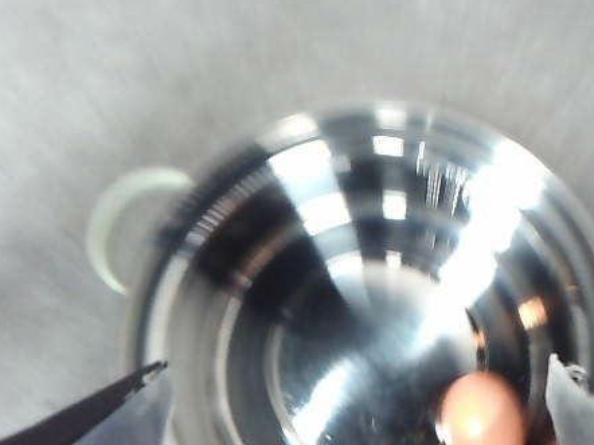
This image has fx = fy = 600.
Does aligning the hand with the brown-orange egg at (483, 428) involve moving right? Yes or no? yes
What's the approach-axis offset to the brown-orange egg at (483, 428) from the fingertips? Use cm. 14.3
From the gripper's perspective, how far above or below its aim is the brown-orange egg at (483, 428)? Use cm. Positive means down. 12.0
